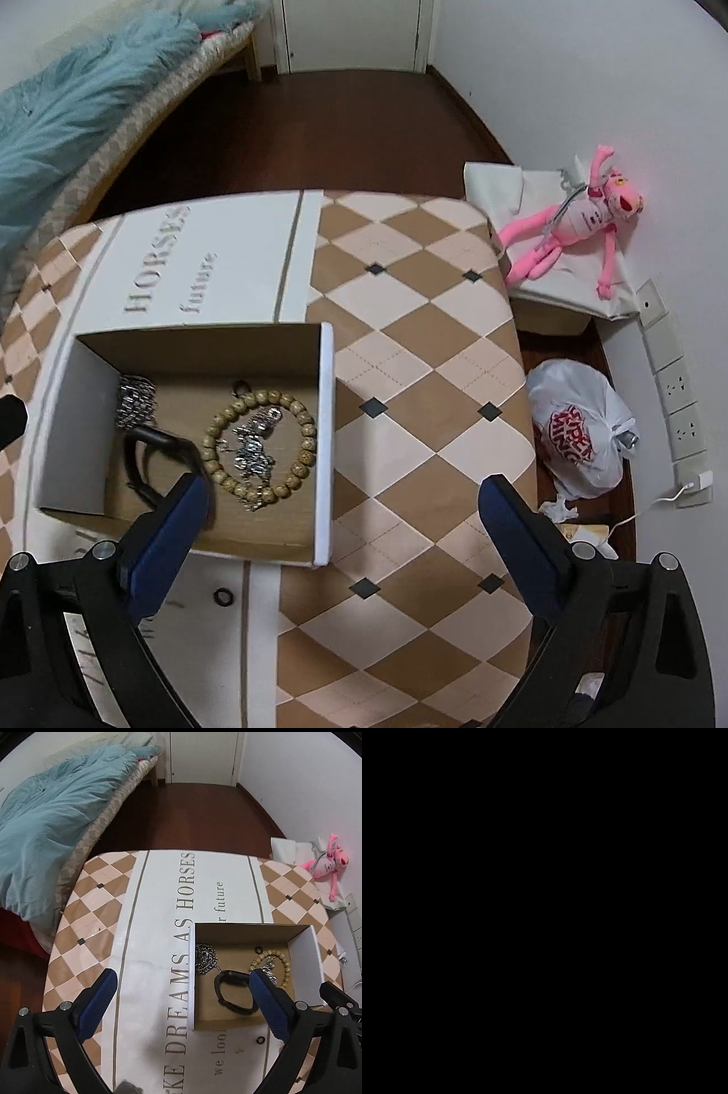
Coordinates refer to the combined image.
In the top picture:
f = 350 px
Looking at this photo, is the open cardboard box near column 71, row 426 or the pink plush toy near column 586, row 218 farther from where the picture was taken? pink plush toy
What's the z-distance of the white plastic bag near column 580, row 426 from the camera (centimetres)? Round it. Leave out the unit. 49
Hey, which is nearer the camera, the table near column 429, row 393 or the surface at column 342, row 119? table near column 429, row 393
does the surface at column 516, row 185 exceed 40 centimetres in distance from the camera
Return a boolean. true
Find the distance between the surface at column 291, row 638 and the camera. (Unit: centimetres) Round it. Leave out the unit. 16
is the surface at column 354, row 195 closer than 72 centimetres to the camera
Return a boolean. true
